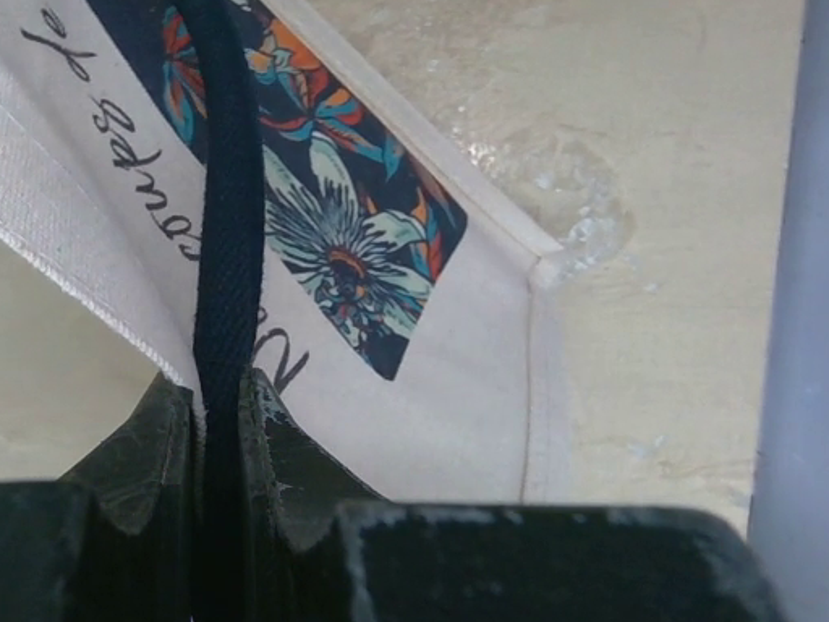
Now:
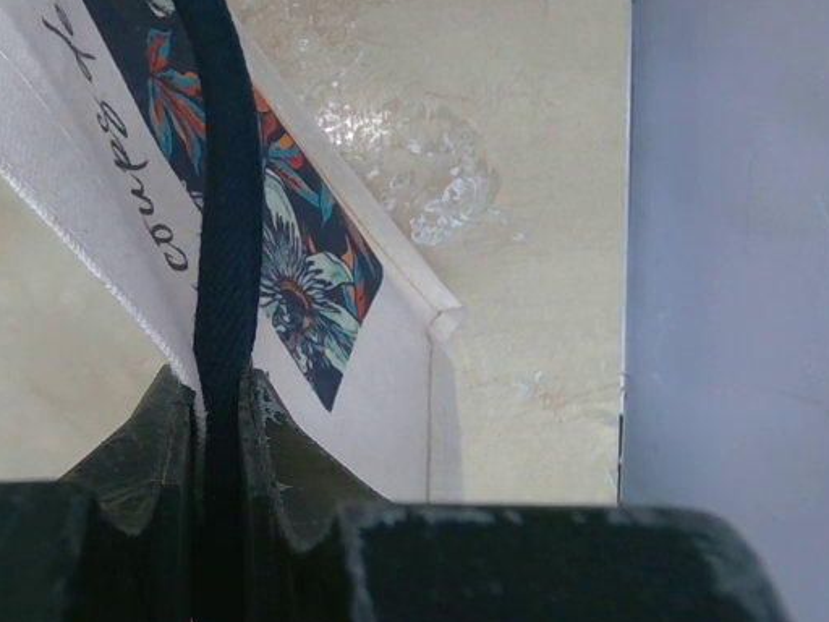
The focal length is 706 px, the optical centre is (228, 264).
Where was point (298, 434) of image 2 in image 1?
on the gripper
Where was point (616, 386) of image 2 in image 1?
[748, 463]
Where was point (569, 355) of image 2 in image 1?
[696, 421]
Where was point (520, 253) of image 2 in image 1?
[650, 305]
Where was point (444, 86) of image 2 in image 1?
[581, 119]
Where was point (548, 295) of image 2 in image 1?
[677, 353]
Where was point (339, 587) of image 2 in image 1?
on the gripper
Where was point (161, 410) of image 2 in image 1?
on the gripper
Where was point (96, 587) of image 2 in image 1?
on the gripper
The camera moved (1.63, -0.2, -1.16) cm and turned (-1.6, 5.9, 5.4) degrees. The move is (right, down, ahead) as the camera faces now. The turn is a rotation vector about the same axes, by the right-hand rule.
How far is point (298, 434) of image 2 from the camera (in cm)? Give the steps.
In image 1: it moves with the camera, so can't triangulate
Depth ~ 10.3 cm
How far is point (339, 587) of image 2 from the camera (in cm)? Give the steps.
In image 1: it moves with the camera, so can't triangulate
Depth ~ 3.1 cm
